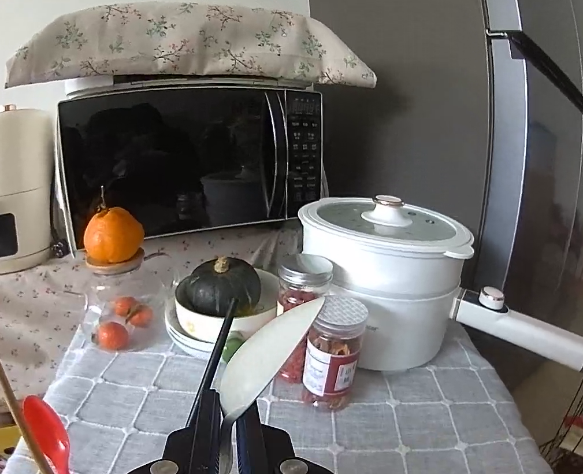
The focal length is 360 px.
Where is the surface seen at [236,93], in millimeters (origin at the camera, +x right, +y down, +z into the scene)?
(-80, -237, 547)

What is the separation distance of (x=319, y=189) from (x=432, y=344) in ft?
1.173

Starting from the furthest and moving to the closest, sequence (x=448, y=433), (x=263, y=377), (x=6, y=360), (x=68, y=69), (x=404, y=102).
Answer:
(x=404, y=102)
(x=6, y=360)
(x=68, y=69)
(x=448, y=433)
(x=263, y=377)

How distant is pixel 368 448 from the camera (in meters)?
0.309

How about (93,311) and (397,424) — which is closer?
(397,424)

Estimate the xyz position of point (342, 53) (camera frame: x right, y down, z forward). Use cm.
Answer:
(10.0, -32.8, 57.0)

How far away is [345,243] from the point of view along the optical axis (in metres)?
0.383

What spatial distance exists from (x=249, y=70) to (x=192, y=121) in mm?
125

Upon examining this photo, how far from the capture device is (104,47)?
15.93 inches

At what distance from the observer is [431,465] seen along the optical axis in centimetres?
28.6

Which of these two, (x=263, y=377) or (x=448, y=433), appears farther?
(x=448, y=433)

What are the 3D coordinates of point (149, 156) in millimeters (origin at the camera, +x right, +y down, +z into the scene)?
(-212, -131, 510)

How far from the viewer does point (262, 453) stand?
7.5 centimetres

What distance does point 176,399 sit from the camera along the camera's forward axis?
35.7cm

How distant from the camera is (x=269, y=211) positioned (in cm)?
64.1

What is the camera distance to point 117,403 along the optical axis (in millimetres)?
336

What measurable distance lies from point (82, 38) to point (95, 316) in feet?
1.327

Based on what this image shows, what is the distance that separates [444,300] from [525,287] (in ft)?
1.131

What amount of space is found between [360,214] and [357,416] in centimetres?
25.6

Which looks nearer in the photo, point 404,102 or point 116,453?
point 116,453

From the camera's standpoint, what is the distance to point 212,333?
1.309ft

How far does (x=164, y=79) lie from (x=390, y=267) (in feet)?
1.380

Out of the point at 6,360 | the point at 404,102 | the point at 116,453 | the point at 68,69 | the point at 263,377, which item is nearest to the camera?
the point at 263,377
